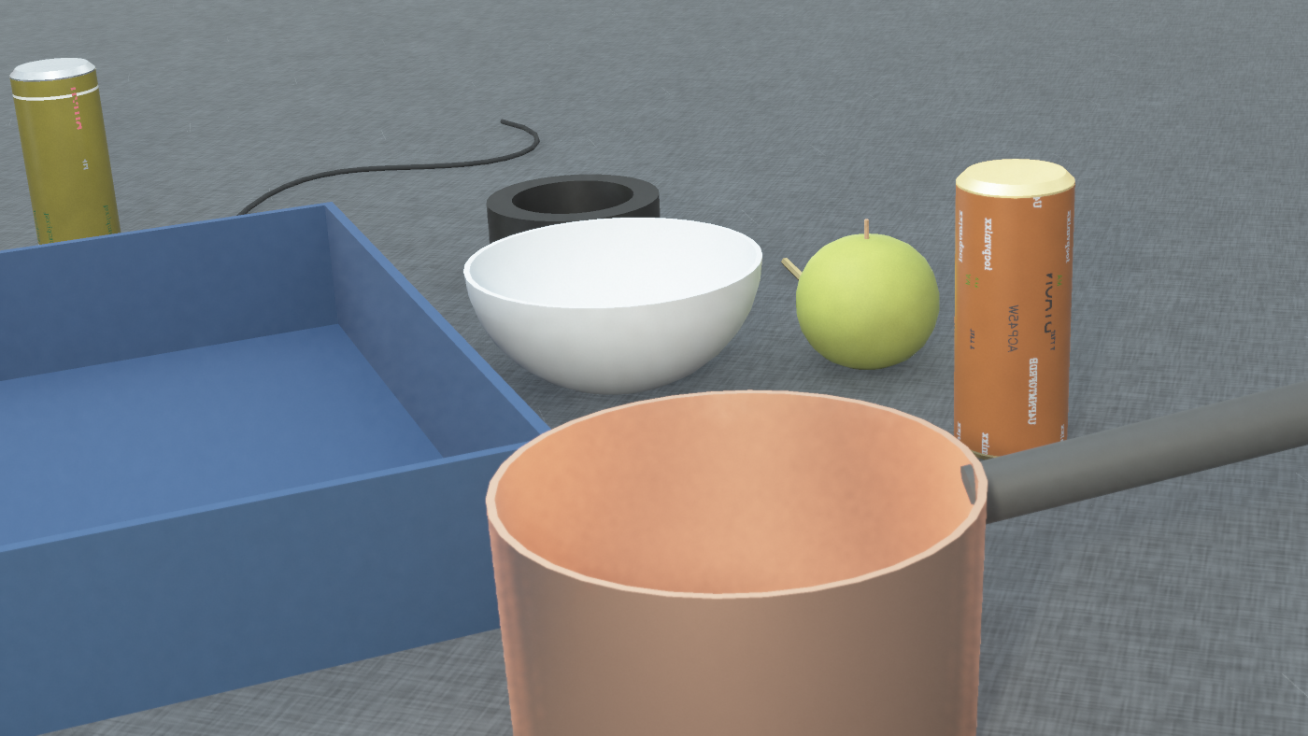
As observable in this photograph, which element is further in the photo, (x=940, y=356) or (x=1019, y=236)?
(x=940, y=356)

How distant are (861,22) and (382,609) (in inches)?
51.65

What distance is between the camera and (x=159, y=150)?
1.546 meters

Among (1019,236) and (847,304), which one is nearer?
(1019,236)

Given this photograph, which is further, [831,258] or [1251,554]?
[831,258]

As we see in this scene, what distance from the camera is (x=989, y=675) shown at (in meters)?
0.698

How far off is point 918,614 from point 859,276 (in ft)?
1.295

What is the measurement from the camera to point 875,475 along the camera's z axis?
70.7 centimetres

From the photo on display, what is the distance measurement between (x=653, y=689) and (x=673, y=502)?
0.513 feet

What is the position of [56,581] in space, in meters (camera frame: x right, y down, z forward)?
(-0.215, 0.077, 0.676)

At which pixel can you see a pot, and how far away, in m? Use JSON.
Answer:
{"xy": [783, 529], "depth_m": 0.734}

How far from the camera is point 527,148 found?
147.8 cm

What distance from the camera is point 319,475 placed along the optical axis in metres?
0.895

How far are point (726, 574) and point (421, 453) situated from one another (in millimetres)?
226

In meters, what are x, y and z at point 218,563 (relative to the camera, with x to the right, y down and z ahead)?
(-0.161, 0.073, 0.697)

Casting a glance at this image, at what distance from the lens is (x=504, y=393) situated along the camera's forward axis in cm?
78.5

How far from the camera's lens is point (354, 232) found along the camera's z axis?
3.357 feet

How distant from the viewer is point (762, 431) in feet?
2.370
